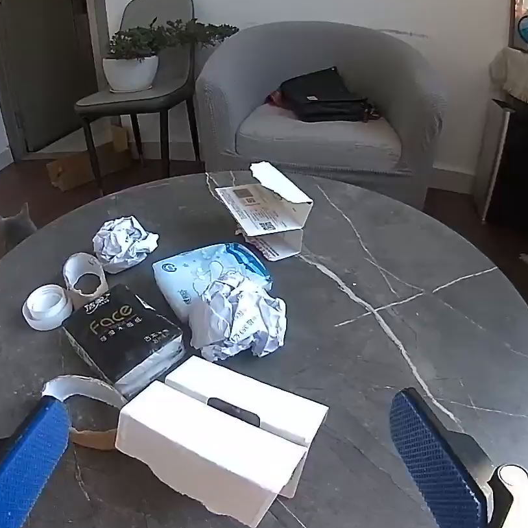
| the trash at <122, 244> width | 2 in |
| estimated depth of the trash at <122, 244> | 12 in |
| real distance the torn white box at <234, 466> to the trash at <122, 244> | 8 in |
